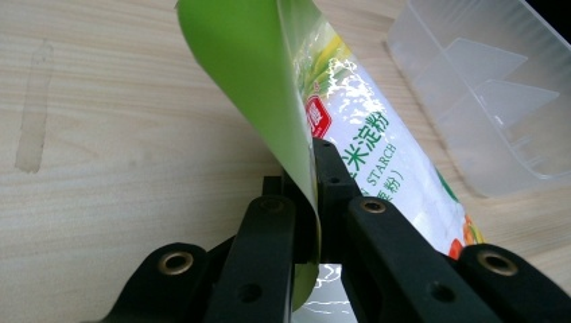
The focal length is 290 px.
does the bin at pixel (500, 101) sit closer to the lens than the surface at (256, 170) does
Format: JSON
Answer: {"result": false}
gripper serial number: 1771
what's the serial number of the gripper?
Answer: The gripper's serial number is 1771.
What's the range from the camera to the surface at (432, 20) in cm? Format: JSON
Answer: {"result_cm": 35.4}
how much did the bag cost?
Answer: can't tell from the photo
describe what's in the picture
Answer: A black gripper is holding a green and white starch packet over a light wood-look surface, with a clear plastic container at the upper right.
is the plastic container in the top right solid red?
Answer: No, it's clear and see-through.
